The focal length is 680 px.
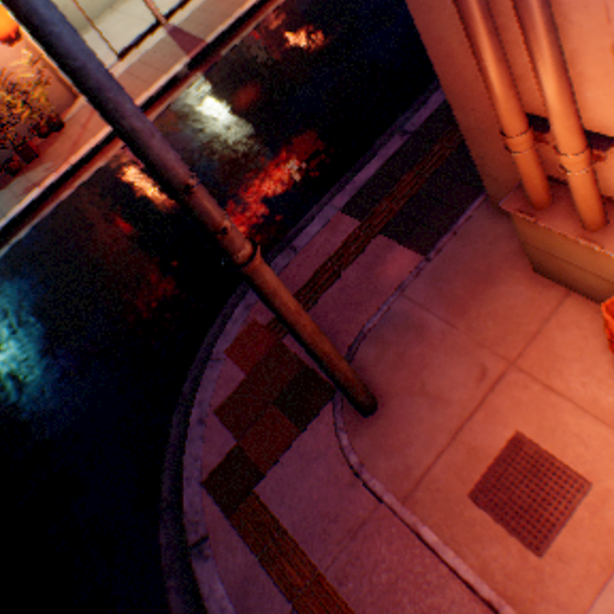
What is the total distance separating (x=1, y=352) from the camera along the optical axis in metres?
10.0

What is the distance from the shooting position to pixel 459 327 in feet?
21.7

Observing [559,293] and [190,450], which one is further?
[190,450]

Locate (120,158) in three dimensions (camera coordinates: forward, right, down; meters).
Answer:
(11.66, -3.26, -2.64)

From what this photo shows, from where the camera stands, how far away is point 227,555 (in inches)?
256

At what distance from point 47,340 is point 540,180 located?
7.10 metres

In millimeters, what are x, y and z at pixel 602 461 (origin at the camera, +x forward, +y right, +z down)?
(5477, 2228, 1097)

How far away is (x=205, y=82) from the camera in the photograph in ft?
39.0

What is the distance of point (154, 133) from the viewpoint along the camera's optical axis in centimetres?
396

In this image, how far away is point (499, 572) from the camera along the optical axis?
17.8 feet

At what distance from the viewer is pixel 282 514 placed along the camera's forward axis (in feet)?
21.2

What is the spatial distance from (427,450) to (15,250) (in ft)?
26.9

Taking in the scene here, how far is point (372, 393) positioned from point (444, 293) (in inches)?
49.3

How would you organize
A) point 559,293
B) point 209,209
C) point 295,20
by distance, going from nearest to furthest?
point 209,209 < point 559,293 < point 295,20

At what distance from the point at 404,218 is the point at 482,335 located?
5.93 ft

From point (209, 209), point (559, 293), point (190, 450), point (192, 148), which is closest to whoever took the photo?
point (209, 209)

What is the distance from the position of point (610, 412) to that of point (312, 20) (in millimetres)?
8621

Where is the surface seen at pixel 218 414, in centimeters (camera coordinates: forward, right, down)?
(737, -91, 102)

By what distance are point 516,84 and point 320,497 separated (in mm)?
3872

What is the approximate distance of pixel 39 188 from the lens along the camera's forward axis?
39.0 ft

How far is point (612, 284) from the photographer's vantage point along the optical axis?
5611 mm

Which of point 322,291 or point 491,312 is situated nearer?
point 491,312

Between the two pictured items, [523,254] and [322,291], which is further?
[322,291]
